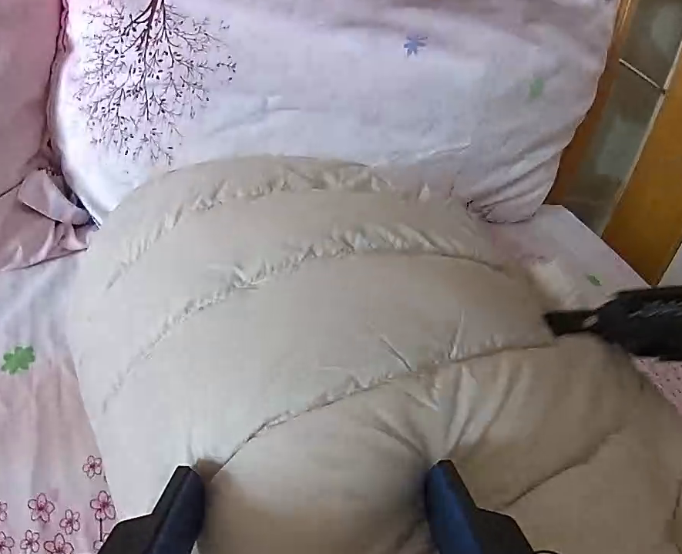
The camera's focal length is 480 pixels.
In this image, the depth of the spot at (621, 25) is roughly 61.9 cm.
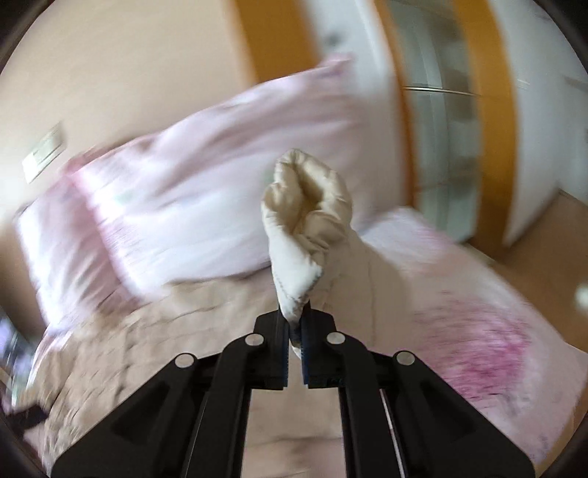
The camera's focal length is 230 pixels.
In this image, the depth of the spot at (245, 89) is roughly 38.0 cm.
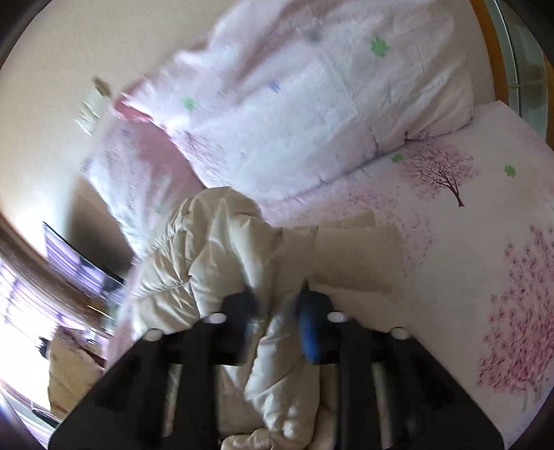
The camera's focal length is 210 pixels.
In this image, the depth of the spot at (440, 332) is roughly 13.2 cm.
